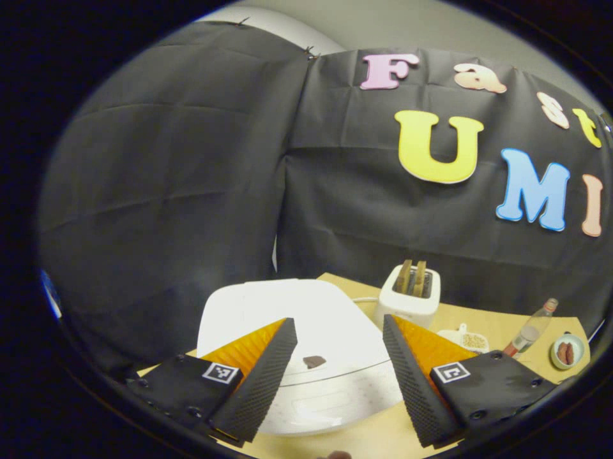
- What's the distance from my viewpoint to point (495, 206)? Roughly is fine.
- 0.49m
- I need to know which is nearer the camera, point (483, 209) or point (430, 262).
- Point (483, 209)
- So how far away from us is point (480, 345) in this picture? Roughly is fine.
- 0.30m
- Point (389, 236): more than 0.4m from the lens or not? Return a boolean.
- True
